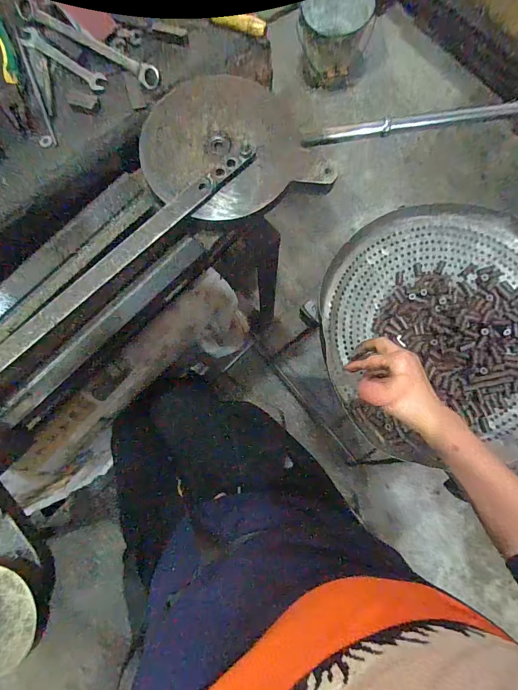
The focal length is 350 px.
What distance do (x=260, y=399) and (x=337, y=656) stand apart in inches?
16.65

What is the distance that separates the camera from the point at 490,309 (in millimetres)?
572

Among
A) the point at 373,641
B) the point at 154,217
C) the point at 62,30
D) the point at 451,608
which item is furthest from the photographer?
the point at 62,30

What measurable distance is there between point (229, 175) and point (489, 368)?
0.467 metres

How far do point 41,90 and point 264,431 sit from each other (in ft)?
1.993

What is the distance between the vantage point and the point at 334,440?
558mm

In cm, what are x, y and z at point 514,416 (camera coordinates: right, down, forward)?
(38.1, 11.0, 54.5)

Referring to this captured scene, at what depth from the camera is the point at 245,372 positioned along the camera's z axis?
61.0 centimetres

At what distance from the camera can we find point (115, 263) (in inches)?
15.82

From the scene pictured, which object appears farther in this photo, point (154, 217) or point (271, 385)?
point (271, 385)

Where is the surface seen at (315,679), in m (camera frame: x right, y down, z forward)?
(0.031, 0.185, 0.184)

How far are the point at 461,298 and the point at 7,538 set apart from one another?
2.265 feet

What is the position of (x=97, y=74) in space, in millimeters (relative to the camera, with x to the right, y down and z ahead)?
(-232, -385, 512)

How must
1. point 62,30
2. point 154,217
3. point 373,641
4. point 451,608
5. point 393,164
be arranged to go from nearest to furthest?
point 373,641 < point 451,608 < point 154,217 < point 62,30 < point 393,164

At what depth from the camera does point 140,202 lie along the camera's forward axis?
463 mm

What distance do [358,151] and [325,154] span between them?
111.5 cm

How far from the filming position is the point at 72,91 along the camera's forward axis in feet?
1.652

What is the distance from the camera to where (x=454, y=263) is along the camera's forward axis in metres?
0.596

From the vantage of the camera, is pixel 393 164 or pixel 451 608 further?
pixel 393 164

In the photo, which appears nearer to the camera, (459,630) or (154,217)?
(459,630)

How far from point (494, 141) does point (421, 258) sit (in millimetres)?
1121

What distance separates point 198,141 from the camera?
440 mm

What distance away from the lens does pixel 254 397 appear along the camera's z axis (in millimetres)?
607
